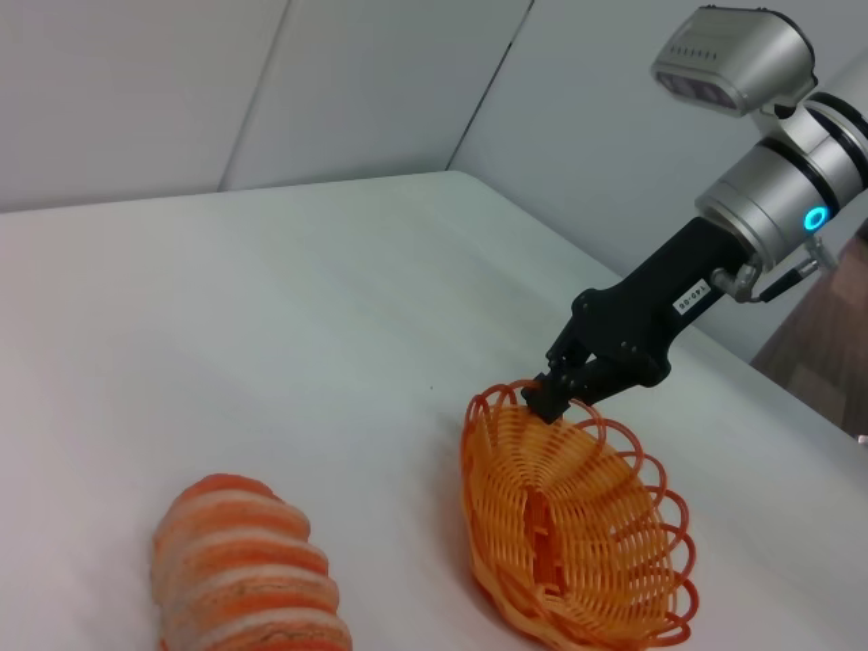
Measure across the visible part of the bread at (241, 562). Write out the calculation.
True size ≈ 6.4 cm
Edges: (151, 562), (327, 562)
Apparent size = 327 - 151 = 176 px
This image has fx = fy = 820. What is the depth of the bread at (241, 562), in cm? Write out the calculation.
Distance = focal length * true size / apparent size = 820 * 6.4 / 176 = 29.8 cm
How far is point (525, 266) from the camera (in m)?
0.757
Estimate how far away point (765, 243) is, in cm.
39.7
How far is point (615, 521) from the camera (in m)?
0.429
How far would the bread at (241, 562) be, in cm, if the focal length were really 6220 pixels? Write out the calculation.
Distance = focal length * true size / apparent size = 6220 * 6.4 / 176 = 226.2 cm
